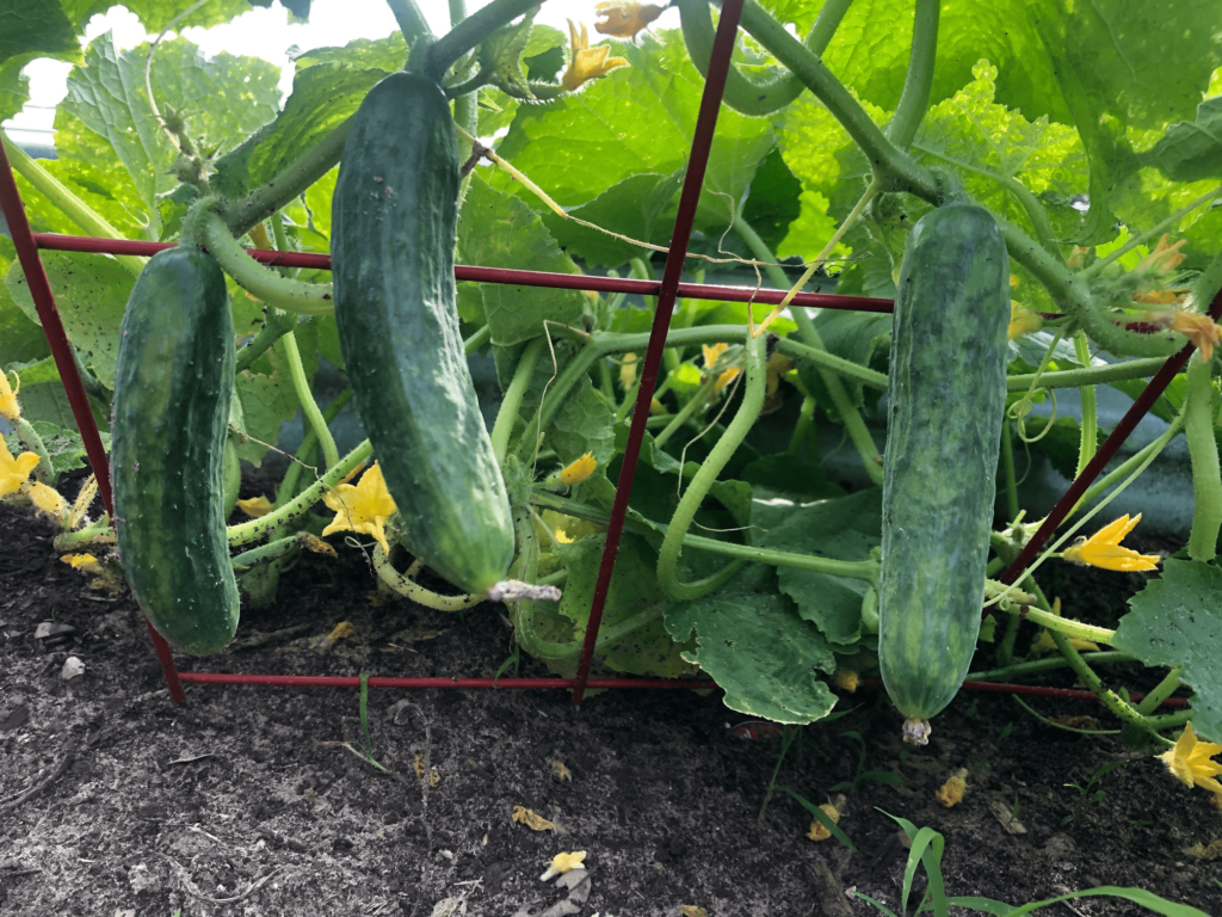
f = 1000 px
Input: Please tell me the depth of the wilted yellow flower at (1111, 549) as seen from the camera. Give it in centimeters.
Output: Roughly 47.8 centimeters.
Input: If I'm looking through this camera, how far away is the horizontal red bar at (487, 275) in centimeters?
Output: Roughly 44.0 centimeters.
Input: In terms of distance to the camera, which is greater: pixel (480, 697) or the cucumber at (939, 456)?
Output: Pixel (480, 697).
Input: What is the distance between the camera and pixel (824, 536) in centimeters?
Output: Roughly 60.8 centimeters.
